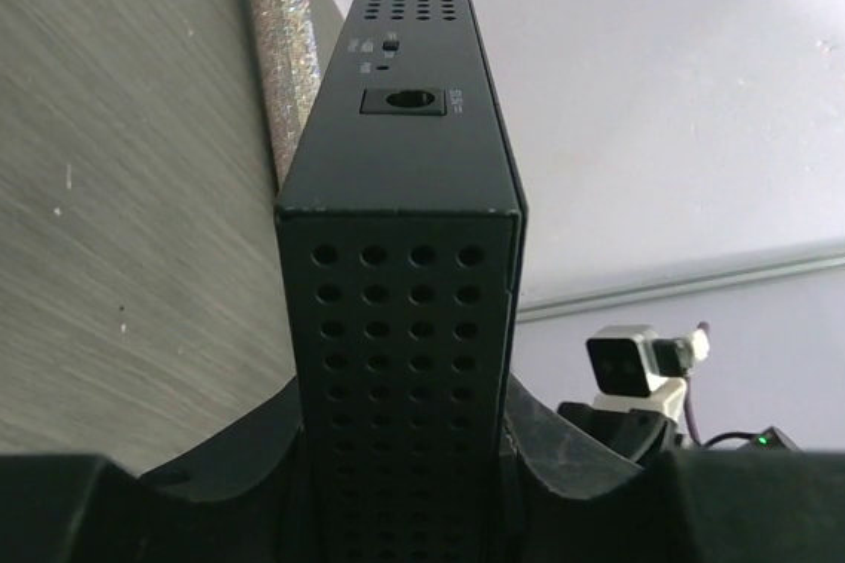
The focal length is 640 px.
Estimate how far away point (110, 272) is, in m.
0.279
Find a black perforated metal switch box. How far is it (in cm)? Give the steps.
Position in the image: (400, 208)
Edges: (285, 287), (517, 287)
Apparent size = 517 - 285 = 232 px
True size ≈ 2.5 cm
Depth = focal length × true size / apparent size = 640 × 2.5 / 232 = 6.9 cm
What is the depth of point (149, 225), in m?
0.309
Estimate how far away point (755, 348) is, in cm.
98.3
